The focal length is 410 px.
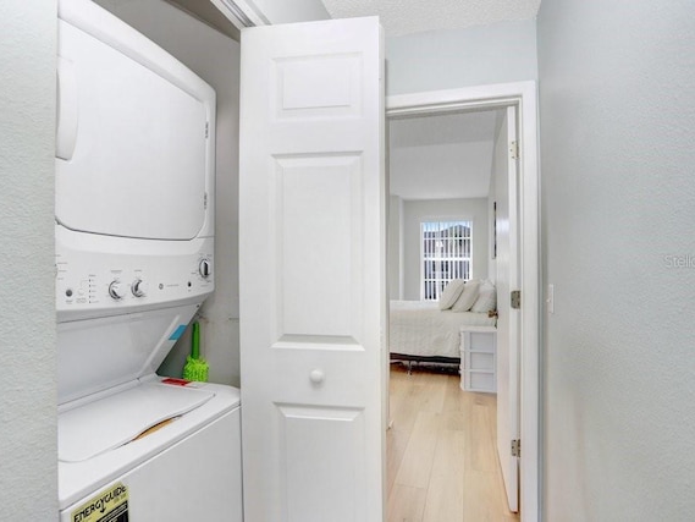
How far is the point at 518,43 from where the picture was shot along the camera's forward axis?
6.16 ft

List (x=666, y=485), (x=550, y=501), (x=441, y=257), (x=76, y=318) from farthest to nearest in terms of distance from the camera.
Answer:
(x=441, y=257), (x=550, y=501), (x=76, y=318), (x=666, y=485)

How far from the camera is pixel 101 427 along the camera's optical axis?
1.09m

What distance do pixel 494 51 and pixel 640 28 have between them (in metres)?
1.23

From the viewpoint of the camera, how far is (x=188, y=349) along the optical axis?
5.50ft

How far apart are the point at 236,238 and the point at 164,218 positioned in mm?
358

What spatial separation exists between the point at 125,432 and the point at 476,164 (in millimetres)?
5053

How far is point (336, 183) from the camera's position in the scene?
1391mm

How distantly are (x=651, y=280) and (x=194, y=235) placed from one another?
4.27 feet

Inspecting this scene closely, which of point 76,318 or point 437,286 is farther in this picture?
point 437,286

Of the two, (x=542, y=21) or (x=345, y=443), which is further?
(x=542, y=21)

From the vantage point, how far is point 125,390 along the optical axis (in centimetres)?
138

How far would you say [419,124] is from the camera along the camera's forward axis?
348cm

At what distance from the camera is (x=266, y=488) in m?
1.44

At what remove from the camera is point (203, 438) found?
1243mm

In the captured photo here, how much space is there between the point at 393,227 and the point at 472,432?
17.3 feet

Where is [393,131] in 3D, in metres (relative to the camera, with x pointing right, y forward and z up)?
(0.42, 3.68, 1.16)

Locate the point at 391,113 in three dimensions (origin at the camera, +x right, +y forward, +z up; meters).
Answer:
(0.22, 2.04, 0.73)

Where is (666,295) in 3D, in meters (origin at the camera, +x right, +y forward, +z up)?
(0.55, 0.72, -0.06)

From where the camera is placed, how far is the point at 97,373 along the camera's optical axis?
124cm

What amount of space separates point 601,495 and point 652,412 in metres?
0.41

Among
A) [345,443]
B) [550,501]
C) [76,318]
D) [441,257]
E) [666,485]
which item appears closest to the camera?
[666,485]

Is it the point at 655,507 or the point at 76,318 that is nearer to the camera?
the point at 655,507
